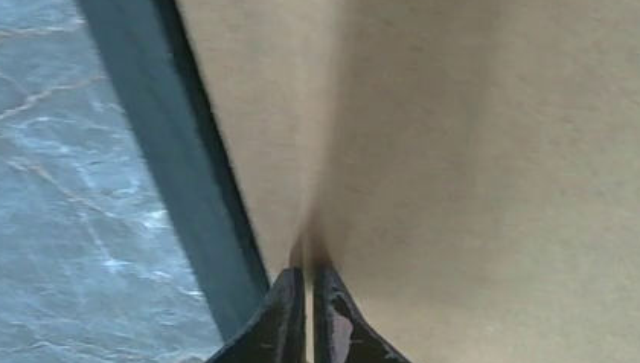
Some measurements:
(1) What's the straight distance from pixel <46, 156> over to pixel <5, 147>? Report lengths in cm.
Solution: It's about 1.1cm.
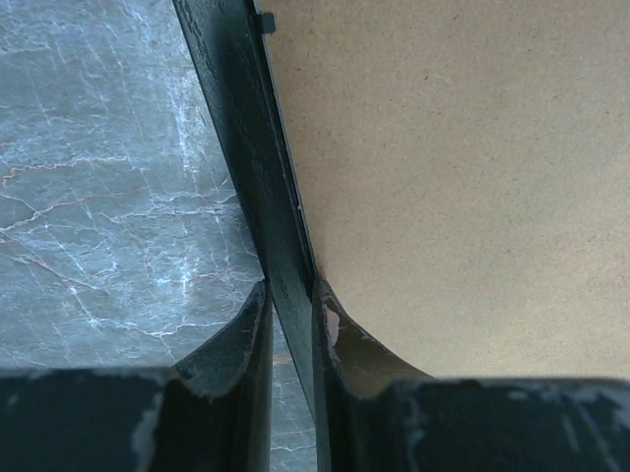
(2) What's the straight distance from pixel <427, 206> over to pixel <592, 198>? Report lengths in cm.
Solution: It's about 5.4cm.
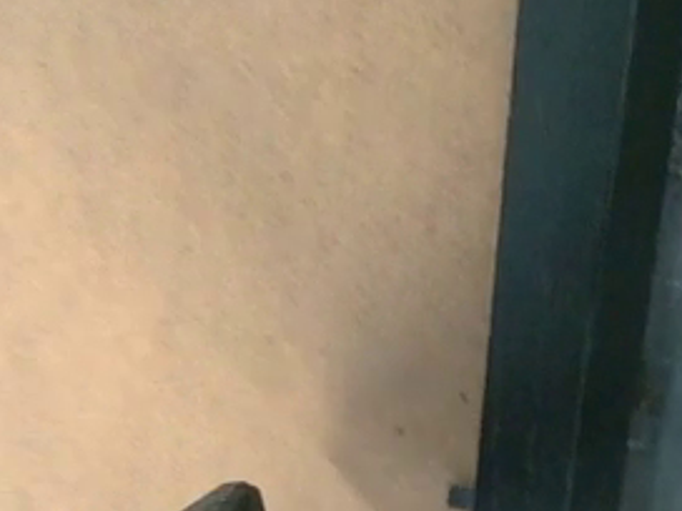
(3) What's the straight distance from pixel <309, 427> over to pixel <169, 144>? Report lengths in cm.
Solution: It's about 5.4cm.
